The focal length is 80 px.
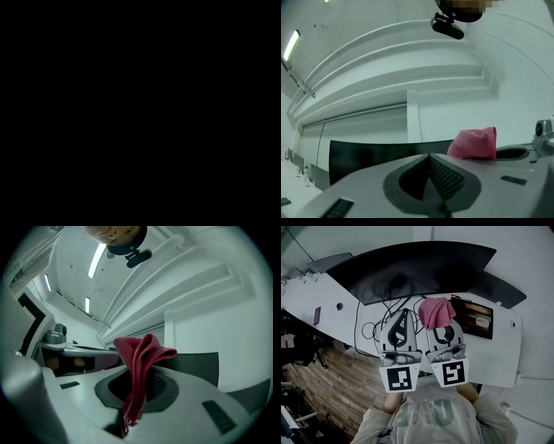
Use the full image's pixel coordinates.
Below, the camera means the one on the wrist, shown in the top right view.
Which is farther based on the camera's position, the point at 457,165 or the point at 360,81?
the point at 360,81

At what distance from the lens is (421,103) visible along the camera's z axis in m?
0.724

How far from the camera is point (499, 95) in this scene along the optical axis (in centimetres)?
61.3

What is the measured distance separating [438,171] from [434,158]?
17mm

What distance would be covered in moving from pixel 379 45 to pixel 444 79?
45.20 inches

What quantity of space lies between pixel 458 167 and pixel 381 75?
102.2cm

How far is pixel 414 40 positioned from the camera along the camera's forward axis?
3.376 feet

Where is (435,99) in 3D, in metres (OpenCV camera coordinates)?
(0.164, -0.093, 0.729)

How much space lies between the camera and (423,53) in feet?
2.904

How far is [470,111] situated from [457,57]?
730 mm

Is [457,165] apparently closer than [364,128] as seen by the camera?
Yes

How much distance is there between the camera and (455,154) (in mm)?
109

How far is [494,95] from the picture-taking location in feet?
2.166

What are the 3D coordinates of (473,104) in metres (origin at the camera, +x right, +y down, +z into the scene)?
(0.514, -0.048, 0.644)

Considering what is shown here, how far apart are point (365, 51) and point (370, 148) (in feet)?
5.115

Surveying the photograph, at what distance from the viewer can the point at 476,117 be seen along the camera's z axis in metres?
0.577

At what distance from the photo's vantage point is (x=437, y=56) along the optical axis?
2.950ft

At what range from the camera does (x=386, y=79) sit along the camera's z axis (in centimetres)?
91.0

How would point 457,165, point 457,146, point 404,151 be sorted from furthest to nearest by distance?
1. point 404,151
2. point 457,146
3. point 457,165

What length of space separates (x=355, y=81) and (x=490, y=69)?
1658 mm

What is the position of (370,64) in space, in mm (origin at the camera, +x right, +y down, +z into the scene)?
(-598, -557, 888)

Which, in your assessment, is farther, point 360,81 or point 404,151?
point 360,81

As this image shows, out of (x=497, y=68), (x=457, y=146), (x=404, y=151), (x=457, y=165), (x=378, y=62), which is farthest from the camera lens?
(x=378, y=62)
